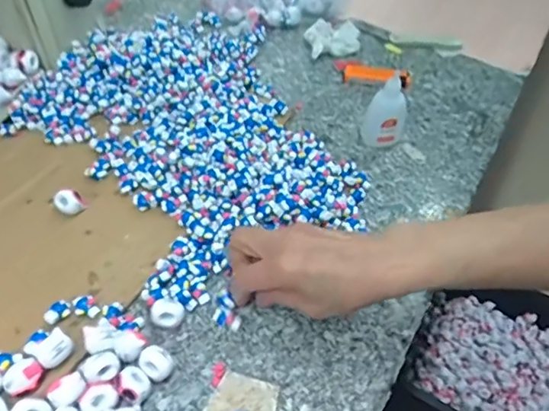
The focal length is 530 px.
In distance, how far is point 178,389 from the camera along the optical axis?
39.1 centimetres

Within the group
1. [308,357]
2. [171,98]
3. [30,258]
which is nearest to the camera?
[308,357]

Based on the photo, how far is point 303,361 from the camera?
1.340 feet

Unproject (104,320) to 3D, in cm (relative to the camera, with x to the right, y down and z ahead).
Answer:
(-13.2, 9.0, 40.9)

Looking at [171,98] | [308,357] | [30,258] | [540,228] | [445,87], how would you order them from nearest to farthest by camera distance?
[540,228], [308,357], [30,258], [171,98], [445,87]

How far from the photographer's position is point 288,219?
478 mm

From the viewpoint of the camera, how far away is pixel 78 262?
0.46 meters

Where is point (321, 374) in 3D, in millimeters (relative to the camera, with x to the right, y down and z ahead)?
(36, 129, 402)

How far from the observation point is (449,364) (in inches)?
43.08

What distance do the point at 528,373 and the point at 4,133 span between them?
3.463 ft

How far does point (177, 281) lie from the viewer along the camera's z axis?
1.444 ft

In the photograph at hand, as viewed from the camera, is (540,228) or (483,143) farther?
(483,143)

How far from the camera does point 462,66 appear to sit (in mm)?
706

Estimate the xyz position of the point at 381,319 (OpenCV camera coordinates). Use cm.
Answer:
(8.8, 9.4, 43.4)

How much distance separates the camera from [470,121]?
2.053 feet

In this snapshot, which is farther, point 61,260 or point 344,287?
point 61,260

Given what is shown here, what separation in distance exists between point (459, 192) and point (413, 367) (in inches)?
26.27

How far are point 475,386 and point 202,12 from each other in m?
0.88

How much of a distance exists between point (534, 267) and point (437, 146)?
25.2 cm

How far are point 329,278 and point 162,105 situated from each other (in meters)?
0.31

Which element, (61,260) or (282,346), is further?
(61,260)

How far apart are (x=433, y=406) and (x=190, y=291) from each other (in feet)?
2.24

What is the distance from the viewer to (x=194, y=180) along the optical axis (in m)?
0.51
